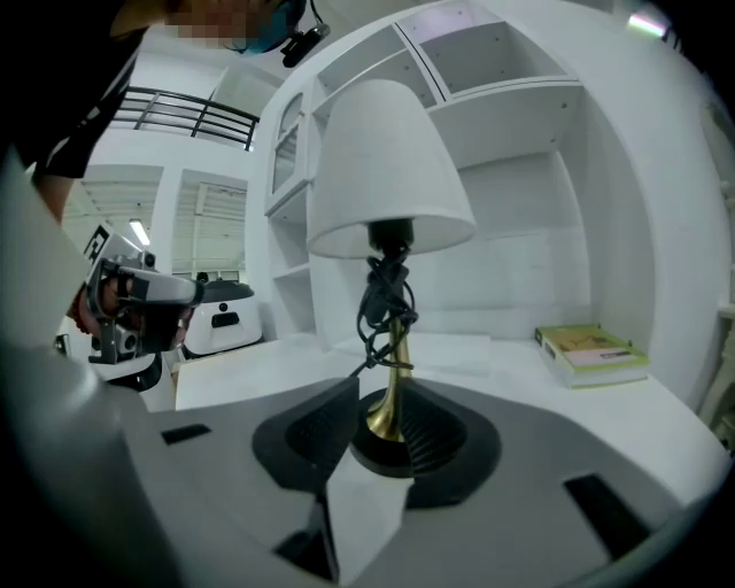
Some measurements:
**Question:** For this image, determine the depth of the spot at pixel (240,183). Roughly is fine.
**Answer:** 158 centimetres

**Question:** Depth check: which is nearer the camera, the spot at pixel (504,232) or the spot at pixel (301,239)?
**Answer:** The spot at pixel (504,232)

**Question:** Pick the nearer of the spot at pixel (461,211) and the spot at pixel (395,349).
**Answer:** The spot at pixel (461,211)

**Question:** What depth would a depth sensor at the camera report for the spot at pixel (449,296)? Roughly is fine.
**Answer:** 48 centimetres

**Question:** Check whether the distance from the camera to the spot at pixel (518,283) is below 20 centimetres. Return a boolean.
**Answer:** False

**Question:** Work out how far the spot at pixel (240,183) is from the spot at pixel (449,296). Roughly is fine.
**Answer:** 245 centimetres

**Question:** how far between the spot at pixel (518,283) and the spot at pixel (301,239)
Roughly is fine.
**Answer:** 79 centimetres

